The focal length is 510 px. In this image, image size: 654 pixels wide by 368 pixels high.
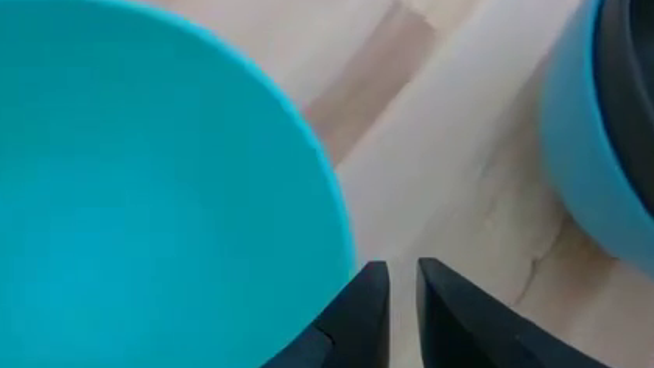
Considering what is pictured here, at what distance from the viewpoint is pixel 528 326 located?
0.071 meters

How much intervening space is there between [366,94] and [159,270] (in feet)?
0.371

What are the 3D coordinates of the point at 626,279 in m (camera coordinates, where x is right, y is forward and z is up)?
(0.141, 0.228, -0.045)

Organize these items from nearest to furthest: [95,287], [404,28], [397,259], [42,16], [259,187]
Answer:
[42,16]
[259,187]
[95,287]
[397,259]
[404,28]

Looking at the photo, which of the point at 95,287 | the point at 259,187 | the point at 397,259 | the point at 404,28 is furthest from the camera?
the point at 404,28

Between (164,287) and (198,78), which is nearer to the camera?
(198,78)

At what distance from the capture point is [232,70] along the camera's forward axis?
138mm

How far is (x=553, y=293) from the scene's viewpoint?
22.0 centimetres

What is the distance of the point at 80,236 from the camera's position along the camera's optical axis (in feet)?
0.600

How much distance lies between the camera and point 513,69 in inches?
9.60

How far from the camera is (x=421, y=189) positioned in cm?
22.0

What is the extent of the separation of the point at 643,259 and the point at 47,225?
208 millimetres

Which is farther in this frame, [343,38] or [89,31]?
[343,38]

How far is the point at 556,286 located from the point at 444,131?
86mm

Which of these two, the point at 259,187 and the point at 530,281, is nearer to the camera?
the point at 259,187

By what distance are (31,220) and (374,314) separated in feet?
0.492

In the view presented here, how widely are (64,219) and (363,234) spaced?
11.2 cm

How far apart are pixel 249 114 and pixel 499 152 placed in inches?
5.25

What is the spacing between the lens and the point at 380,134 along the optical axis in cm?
22.2

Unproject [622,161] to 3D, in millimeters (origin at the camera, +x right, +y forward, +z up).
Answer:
(92, 152, 7)

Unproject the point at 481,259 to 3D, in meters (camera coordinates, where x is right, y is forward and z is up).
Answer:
(0.068, 0.217, -0.033)

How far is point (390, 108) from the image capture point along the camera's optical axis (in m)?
0.226

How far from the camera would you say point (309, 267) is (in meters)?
0.150
